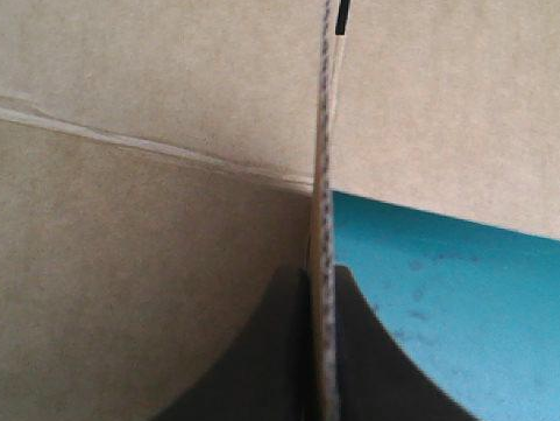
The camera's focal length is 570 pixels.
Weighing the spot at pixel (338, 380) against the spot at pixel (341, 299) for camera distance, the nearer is the spot at pixel (338, 380).
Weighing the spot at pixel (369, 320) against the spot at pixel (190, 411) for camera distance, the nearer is the spot at pixel (190, 411).
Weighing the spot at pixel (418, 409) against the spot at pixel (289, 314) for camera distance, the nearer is the spot at pixel (418, 409).
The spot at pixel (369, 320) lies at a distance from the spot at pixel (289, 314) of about 0.5 inches.
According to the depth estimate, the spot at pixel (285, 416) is 2.8 inches from the camera.
